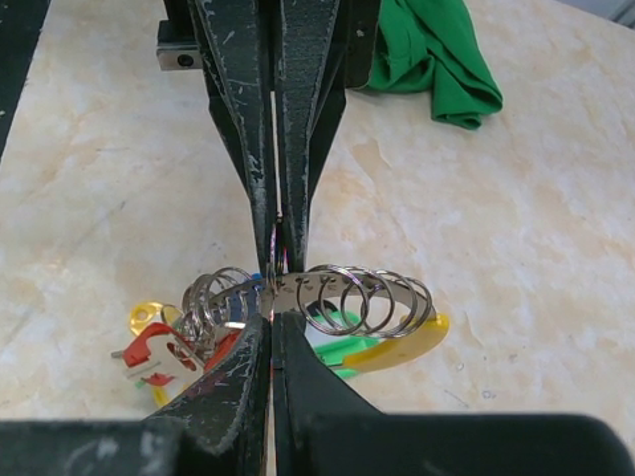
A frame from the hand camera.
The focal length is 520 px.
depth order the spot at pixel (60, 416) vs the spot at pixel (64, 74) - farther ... The spot at pixel (64, 74).
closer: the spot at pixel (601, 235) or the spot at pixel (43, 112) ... The spot at pixel (43, 112).
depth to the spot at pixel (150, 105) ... 13.7 inches.
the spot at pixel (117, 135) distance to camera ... 12.8 inches.
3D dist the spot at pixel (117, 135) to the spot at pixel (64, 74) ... 2.3 inches.
